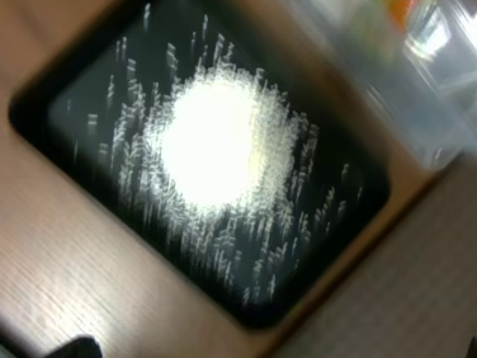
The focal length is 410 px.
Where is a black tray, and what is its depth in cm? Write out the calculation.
Pixel: (174, 13)
Opposite edges: (85, 33), (334, 257)
Size in pixels = sqrt((334 - 85)^2 + (257 - 33)^2) = 335 px
True size: about 29.2 cm
Depth = focal length * true size / size in pixels = 410 * 29.2 / 335 = 35.7 cm
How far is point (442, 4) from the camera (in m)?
0.395
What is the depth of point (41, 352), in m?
0.349
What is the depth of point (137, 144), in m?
0.352
